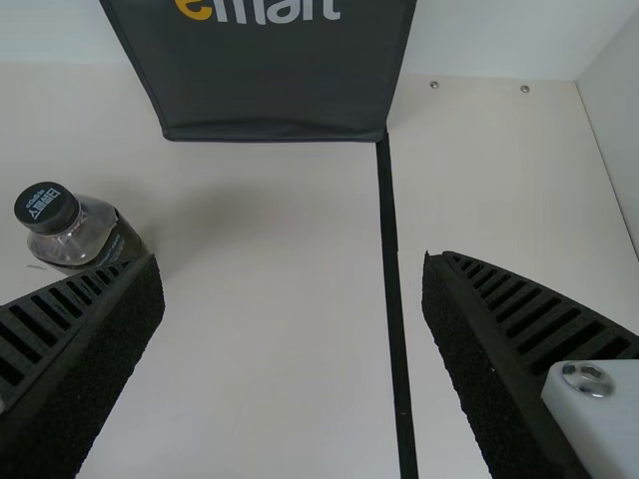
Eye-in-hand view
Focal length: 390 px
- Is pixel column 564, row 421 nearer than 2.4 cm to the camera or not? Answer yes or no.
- no
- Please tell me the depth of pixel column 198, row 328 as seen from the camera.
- approx. 42.2 cm
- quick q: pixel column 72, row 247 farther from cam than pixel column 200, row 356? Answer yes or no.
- no
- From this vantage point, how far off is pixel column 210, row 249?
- approx. 46.0 cm
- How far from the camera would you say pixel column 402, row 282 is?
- approx. 45.5 cm
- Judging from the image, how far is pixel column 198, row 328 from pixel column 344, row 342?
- approx. 15.9 cm
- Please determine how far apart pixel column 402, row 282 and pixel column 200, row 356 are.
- approx. 23.7 cm
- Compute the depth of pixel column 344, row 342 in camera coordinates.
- approx. 42.3 cm
